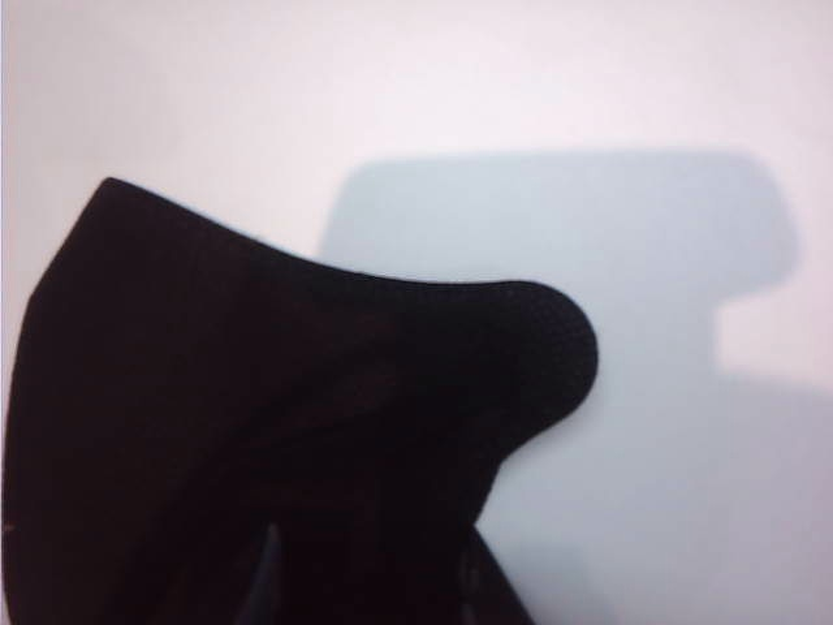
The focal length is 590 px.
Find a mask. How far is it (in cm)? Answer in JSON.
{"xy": [262, 389], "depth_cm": 10.7}
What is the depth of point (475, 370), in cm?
10.0
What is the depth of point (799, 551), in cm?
9.8
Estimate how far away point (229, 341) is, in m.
0.109
